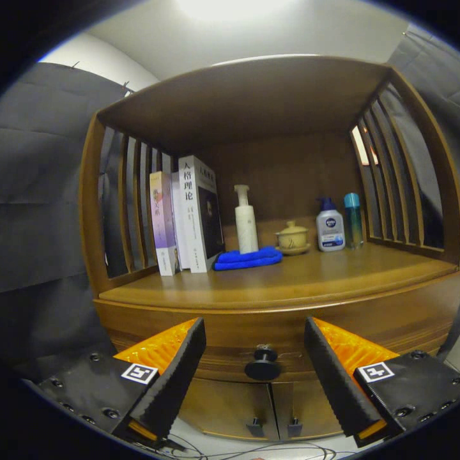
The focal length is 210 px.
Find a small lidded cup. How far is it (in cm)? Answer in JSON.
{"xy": [292, 238], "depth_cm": 46.3}
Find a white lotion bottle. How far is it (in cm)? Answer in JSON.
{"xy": [330, 225], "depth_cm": 45.5}
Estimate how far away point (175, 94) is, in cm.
26.2
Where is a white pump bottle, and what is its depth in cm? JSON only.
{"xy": [245, 220], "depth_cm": 45.9}
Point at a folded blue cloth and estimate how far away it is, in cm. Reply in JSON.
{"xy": [248, 258], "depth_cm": 40.0}
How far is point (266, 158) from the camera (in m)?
0.545
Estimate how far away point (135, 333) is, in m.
0.234
